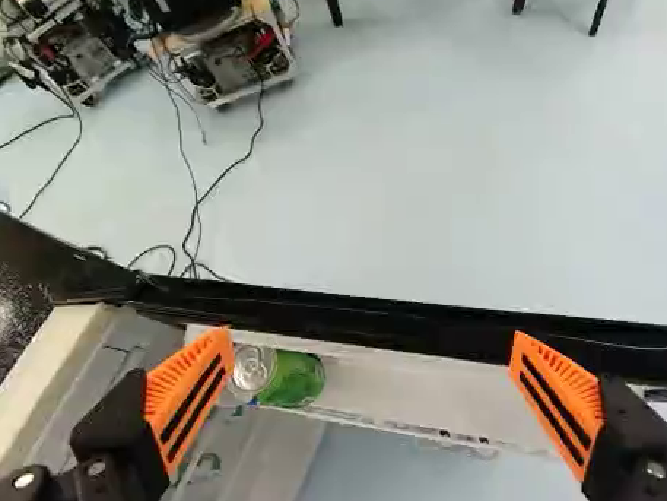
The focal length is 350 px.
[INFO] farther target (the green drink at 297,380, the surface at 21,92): The surface at 21,92.
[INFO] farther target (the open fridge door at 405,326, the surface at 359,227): The surface at 359,227.
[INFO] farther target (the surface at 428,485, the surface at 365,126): The surface at 365,126.
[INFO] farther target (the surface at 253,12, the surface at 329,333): The surface at 253,12.
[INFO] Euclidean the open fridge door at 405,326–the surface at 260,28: 1.6m.
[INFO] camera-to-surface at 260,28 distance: 1.5m.
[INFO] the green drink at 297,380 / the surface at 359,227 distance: 1.0m.
